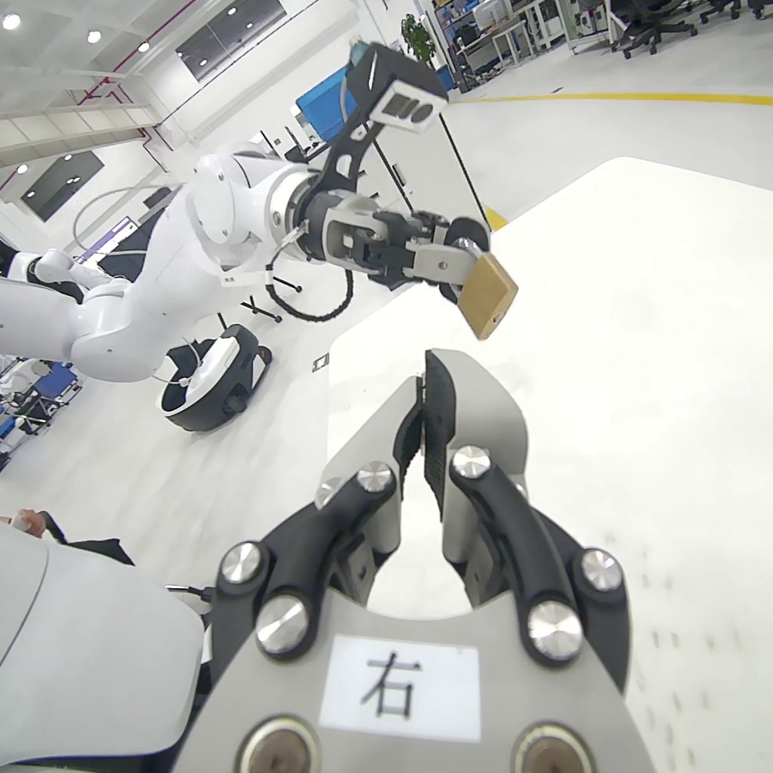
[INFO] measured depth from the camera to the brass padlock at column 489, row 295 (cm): 22.4
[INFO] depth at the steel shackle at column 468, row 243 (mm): 239
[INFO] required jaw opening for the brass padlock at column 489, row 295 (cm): 3.2
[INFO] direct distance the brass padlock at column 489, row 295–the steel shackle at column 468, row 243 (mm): 41
